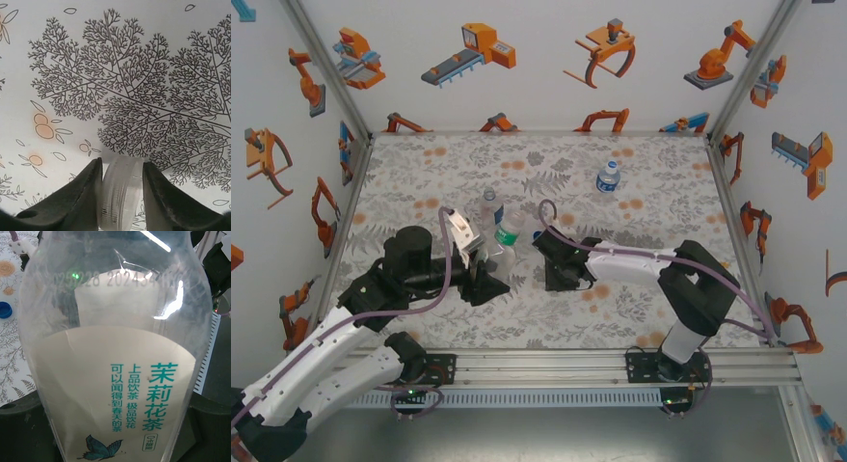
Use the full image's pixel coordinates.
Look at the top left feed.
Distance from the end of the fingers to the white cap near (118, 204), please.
0.023 m
